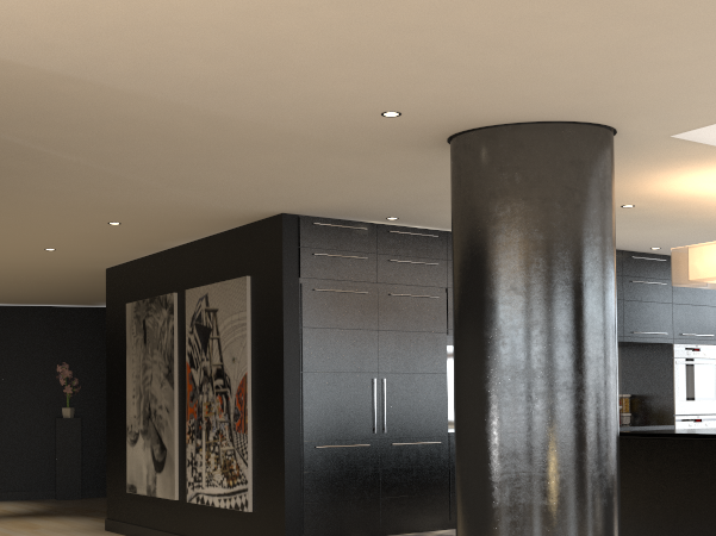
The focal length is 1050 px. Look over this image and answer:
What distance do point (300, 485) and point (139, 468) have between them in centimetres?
275

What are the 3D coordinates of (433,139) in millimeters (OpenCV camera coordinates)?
(419, -705, 5932)

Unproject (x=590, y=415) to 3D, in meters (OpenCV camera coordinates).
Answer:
(1.21, 0.76, 5.40)

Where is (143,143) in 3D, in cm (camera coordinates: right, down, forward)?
(-119, -68, 598)

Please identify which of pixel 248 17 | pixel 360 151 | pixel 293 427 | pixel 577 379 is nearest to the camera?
pixel 248 17

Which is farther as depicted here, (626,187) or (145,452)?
(145,452)

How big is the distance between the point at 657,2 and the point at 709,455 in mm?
3275

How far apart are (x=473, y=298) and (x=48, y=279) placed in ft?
25.0

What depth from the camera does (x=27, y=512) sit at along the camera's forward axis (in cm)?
1281

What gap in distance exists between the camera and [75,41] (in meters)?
4.35

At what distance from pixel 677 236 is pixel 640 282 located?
0.95 meters

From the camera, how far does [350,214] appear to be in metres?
8.19

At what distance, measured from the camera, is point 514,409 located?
17.8 feet

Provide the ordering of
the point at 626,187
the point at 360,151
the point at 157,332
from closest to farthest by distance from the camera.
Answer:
1. the point at 360,151
2. the point at 626,187
3. the point at 157,332

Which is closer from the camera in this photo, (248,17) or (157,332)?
(248,17)

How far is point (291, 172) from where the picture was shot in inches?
264

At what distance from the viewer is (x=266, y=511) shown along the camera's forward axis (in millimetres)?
8010

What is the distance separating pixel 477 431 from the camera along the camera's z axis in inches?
217

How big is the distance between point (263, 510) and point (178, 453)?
5.41ft

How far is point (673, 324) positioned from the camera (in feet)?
34.1

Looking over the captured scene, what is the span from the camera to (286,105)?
5254mm

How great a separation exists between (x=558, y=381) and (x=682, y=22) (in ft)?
6.51

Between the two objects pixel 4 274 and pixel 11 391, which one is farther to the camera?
pixel 11 391
